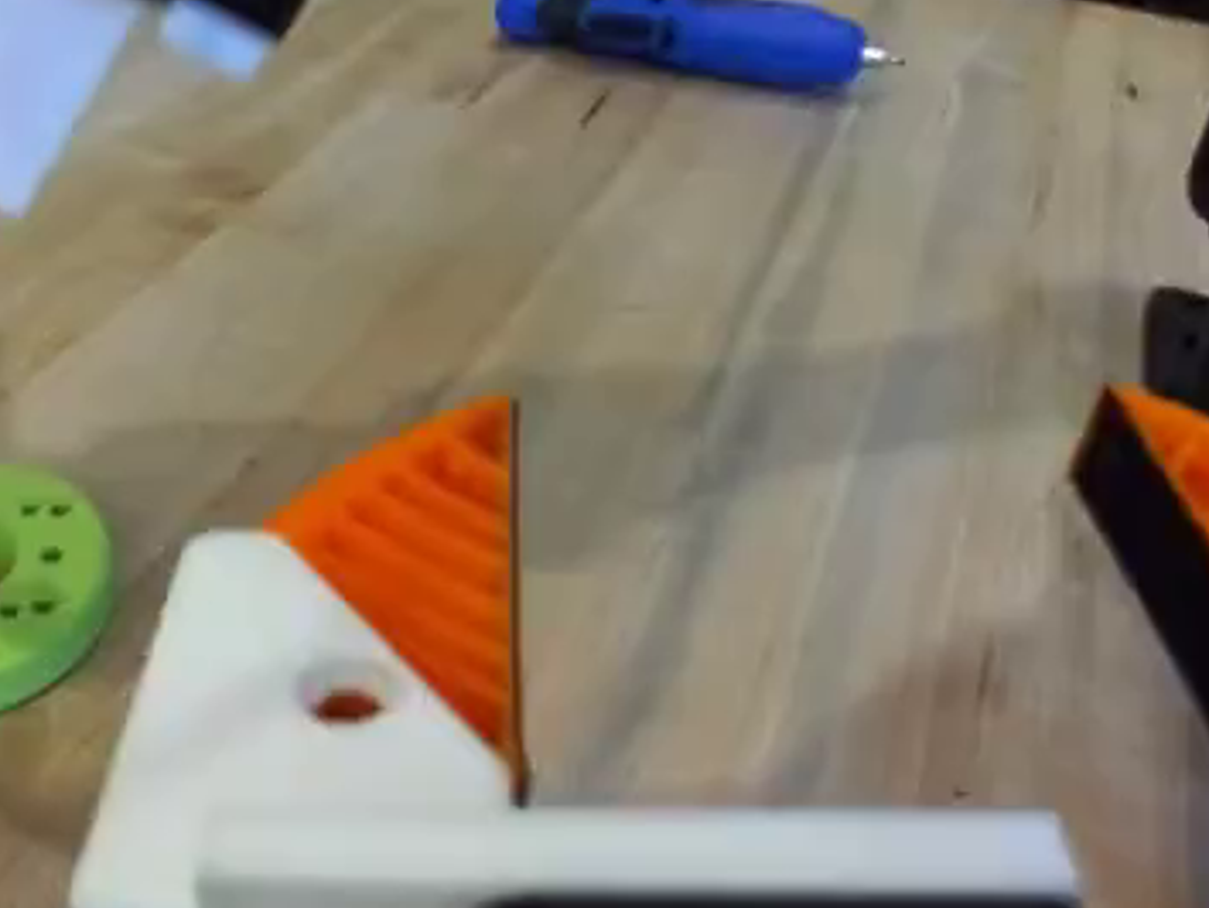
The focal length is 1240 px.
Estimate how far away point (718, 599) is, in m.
0.388
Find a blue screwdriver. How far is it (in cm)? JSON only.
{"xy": [794, 46], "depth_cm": 66.9}
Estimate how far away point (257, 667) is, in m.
0.113
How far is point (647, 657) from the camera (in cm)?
36.7
